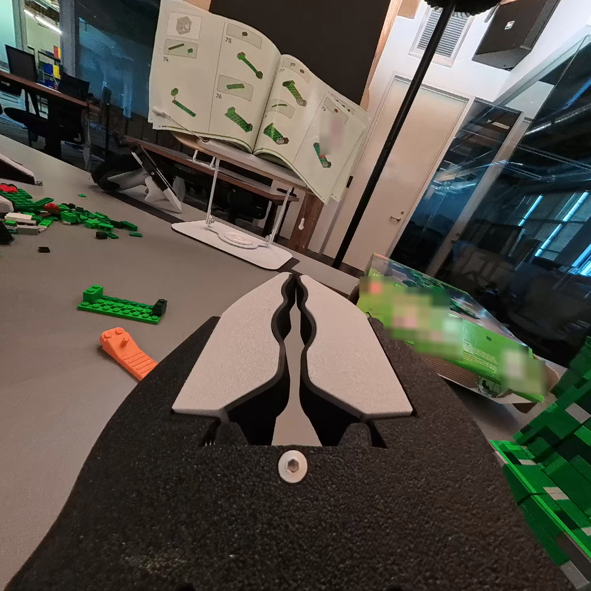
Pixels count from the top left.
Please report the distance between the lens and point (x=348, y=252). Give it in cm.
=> 385.7
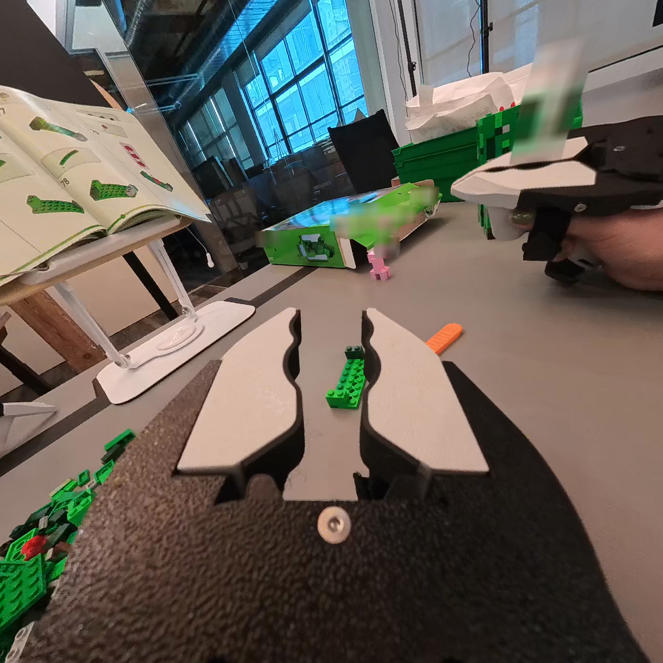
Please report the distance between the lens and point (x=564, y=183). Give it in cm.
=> 18.8
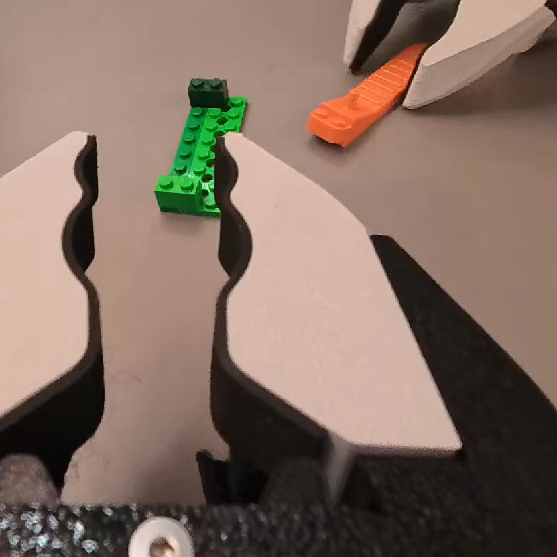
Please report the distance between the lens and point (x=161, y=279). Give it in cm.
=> 18.9
